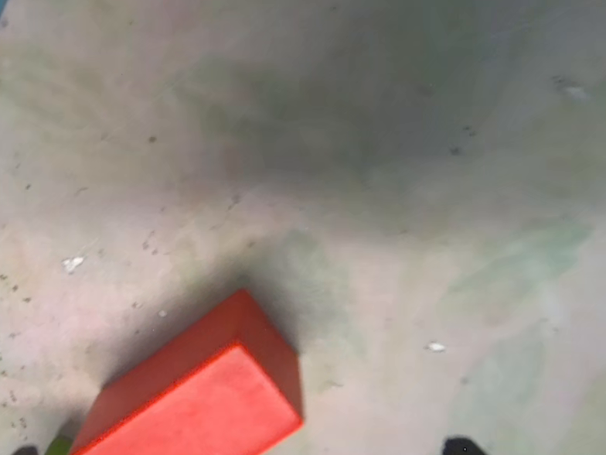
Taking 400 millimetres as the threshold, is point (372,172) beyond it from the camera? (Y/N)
N
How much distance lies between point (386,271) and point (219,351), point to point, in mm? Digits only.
57
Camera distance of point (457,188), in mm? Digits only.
159
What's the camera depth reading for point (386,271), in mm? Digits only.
165
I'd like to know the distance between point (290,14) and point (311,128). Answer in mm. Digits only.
30
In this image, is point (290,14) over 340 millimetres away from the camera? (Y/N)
N
